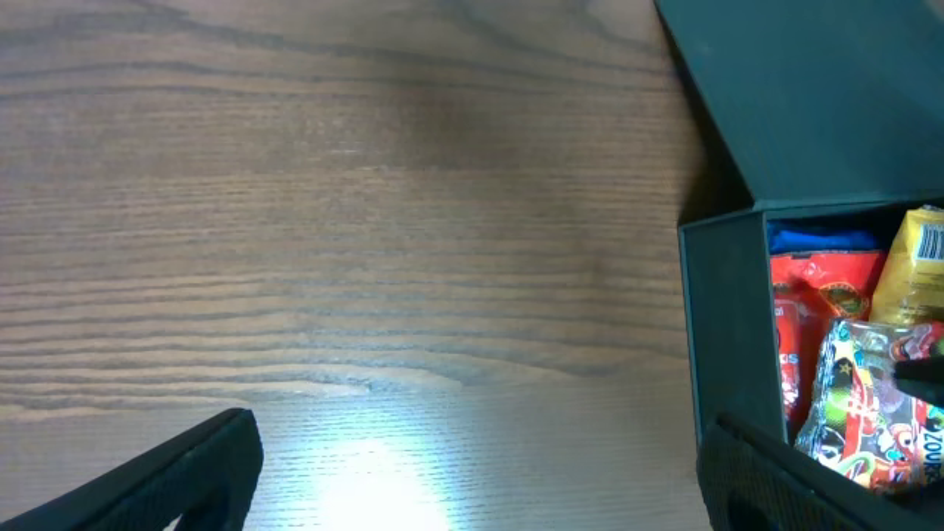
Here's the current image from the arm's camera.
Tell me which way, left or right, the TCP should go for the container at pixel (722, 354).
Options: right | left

right

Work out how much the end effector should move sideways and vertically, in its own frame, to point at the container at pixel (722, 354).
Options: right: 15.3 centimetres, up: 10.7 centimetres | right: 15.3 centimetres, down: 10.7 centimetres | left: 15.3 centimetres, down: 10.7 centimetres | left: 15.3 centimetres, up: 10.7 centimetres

right: 15.3 centimetres, down: 10.7 centimetres

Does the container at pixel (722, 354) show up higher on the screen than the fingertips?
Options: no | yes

yes

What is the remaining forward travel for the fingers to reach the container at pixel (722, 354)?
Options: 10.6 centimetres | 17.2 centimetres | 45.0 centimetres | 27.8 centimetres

17.2 centimetres

